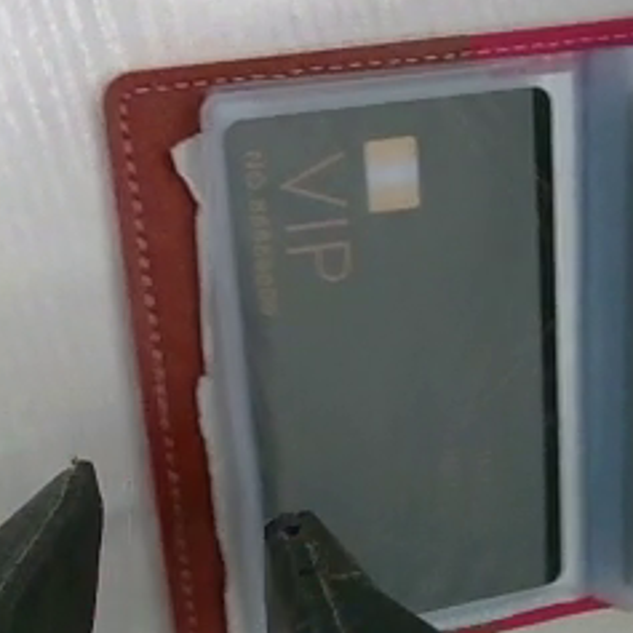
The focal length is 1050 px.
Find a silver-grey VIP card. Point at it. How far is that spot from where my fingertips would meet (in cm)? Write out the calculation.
Where the fingertips would meet: pixel (175, 535), depth ≈ 14.9 cm
Silver-grey VIP card: pixel (388, 217), depth ≈ 16.3 cm
Forward = object depth - fingertip depth = 16.3 - 14.9 = 1.4 cm
Right of the fingertips ≈ 3.2 cm
Down from the fingertips ≈ -4.8 cm
Straight-line distance = √(forward² + right² + down²) = √(1.4² + 3.2² + (-4.8)²) = 5.9 cm
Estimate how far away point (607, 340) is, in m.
0.173
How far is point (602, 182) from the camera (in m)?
0.167
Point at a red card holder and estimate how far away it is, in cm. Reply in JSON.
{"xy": [150, 108], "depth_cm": 16.0}
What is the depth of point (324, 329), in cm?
16.6
